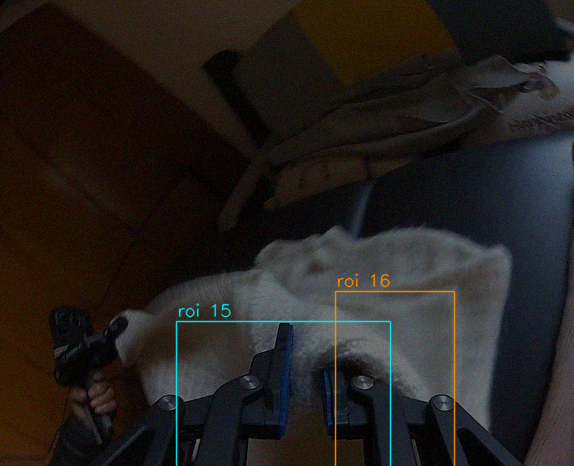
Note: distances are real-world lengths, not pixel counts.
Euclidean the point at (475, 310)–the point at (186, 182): 48.3 inches.
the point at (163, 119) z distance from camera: 44.2 inches.
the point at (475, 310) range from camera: 6.6 inches.
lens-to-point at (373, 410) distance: 2.3 inches.
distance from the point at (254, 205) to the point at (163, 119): 29.7 inches.
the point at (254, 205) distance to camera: 34.1 inches.
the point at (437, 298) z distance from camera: 7.7 inches.
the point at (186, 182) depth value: 46.2 inches.
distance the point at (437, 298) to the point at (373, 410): 6.9 inches.
